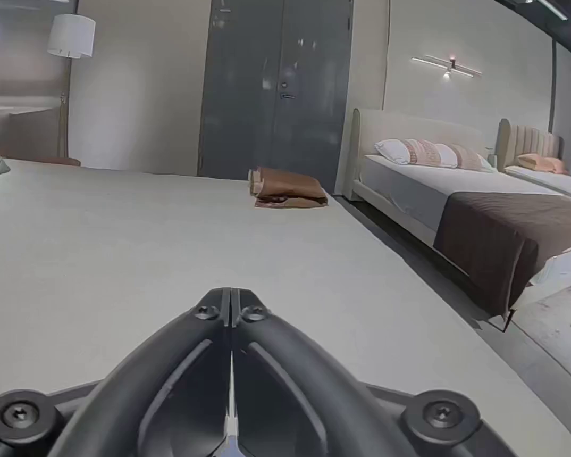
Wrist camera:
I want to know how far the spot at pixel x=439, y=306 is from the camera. That's 61.1 cm.
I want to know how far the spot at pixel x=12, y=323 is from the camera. That's 33.2 cm.
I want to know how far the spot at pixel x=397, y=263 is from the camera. That's 78.6 cm.
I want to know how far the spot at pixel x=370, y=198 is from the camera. That's 269.8 cm.
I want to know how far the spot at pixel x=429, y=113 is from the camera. That's 314.6 cm.
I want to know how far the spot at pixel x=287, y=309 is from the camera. That's 55.5 cm.
